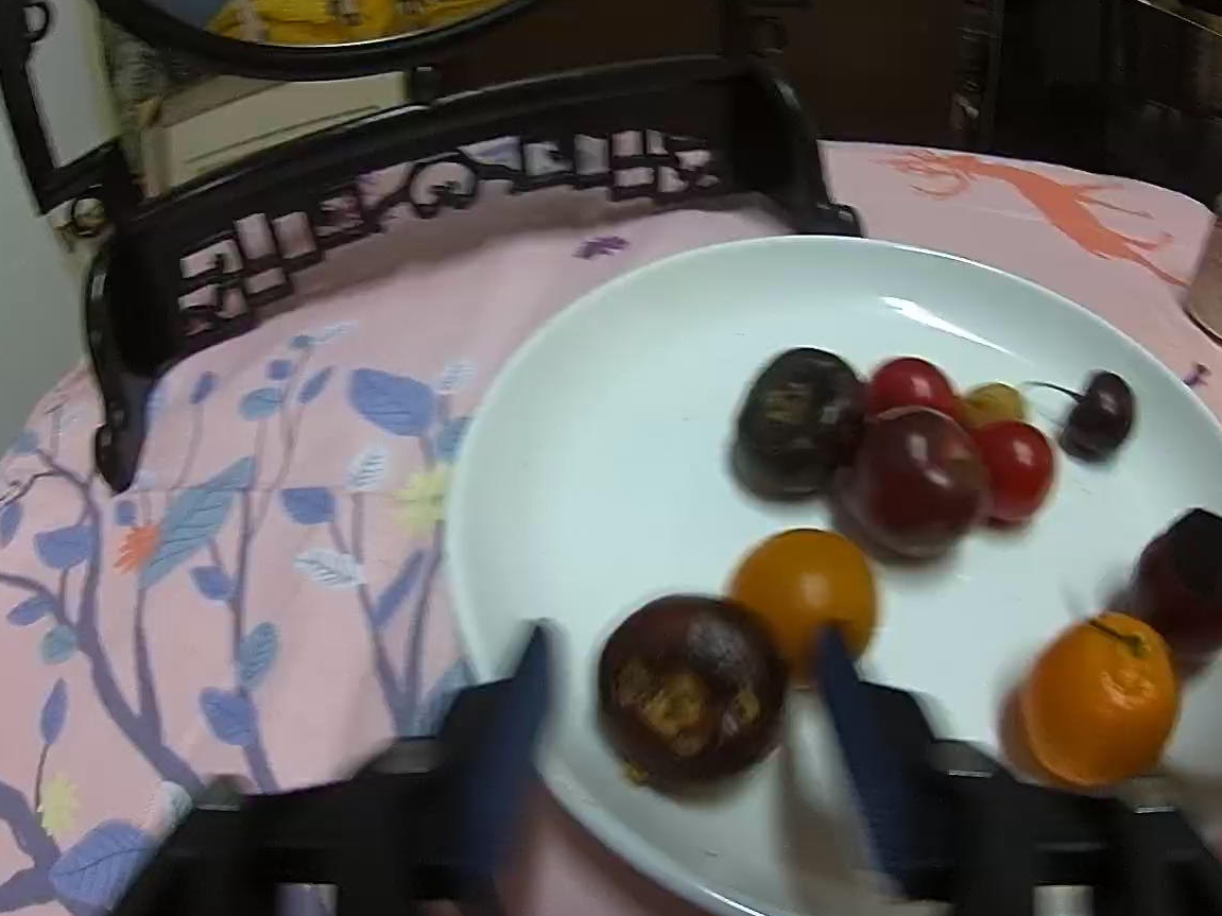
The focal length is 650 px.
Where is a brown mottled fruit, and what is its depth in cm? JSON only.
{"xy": [690, 708], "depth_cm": 11.6}
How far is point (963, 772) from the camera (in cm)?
7.0
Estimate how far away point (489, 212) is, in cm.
34.8
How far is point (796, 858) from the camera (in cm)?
11.8
